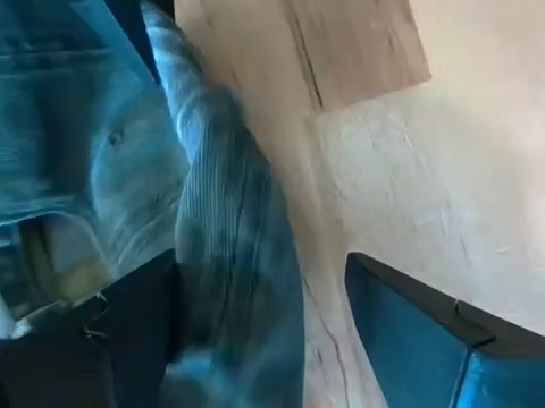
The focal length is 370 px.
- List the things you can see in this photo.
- There is blue fabric that looks like denim, a light wooden surface, and dark gripper fingers with blue inner faces.
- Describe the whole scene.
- A bunched piece of blue, denim-like fabric lies on the left over a light wooden surface with visible grain. Two dark gripper fingers with blue inner faces reach in from the bottom of the view. The picture is somewhat blurry, and the right side of the surface is brightly lit.
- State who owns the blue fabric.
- I can't tell from the photo who owns the blue fabric.
- How much left-right adjustment before the fingers are lined up with the point at [234, 261] (millimeters)? Return JSON. Positive means right.
- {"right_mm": -11}
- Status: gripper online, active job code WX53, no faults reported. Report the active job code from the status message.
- WX53
